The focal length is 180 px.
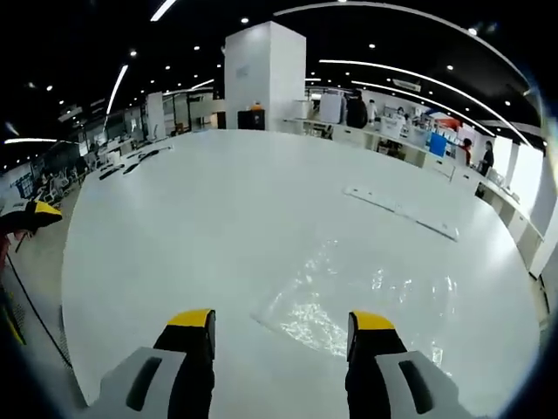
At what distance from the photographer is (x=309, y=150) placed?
2.343ft

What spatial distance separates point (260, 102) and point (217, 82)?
1178mm

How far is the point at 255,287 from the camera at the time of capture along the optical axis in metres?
0.198

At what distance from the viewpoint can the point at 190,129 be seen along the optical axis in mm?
5077

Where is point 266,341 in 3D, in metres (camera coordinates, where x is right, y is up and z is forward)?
(-0.012, -0.109, 0.147)

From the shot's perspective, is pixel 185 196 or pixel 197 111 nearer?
pixel 185 196

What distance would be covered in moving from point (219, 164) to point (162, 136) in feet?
20.103

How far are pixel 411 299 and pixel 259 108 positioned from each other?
263.7 centimetres

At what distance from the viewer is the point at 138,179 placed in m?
0.494

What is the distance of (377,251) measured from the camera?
245 mm

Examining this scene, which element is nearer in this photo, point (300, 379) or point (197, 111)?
point (300, 379)

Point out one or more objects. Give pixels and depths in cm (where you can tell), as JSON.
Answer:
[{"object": "long flat pale strip", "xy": [401, 212], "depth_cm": 33.9}, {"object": "clear plastic zip bag", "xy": [366, 301]}, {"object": "white pillar", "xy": [264, 77], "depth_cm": 191.3}, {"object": "white tabletop", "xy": [218, 218], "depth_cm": 30.5}]

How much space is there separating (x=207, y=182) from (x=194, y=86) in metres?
6.825

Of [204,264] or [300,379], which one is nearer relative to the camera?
[300,379]

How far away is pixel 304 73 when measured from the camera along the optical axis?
2301mm

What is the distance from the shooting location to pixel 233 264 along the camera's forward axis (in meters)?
0.223

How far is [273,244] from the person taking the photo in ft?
0.840

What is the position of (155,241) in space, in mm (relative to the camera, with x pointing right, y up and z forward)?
(-201, -27, 250)
